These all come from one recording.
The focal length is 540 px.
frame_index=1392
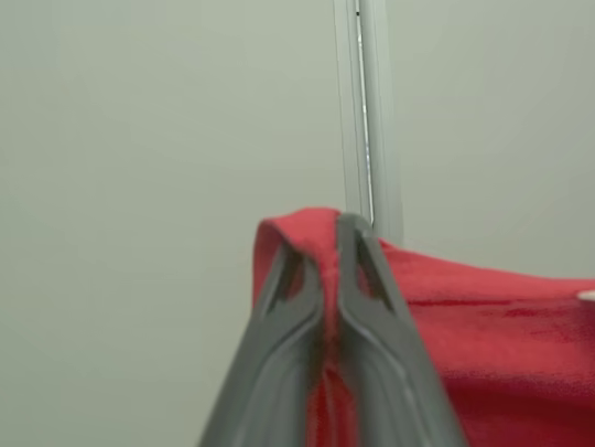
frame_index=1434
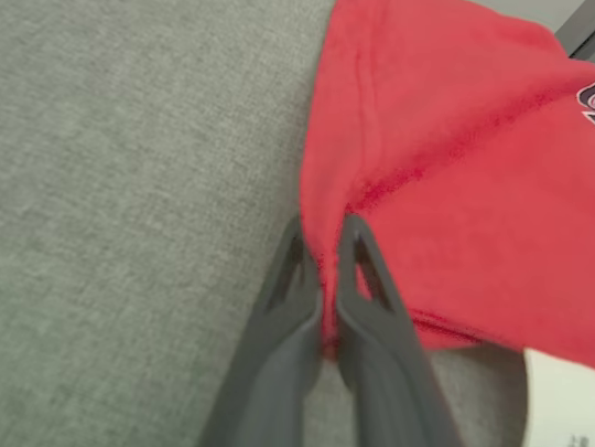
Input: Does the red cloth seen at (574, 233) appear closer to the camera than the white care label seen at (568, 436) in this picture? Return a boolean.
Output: false
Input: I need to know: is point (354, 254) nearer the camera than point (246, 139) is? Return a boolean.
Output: true
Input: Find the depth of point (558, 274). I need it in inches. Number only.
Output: 5.7
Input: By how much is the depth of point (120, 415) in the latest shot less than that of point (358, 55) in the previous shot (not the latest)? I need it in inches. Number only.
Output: 24.6
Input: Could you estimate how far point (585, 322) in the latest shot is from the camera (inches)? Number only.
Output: 5.3
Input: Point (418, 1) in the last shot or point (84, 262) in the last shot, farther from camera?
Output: point (418, 1) in the last shot
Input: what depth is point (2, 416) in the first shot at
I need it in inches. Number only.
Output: 24.8
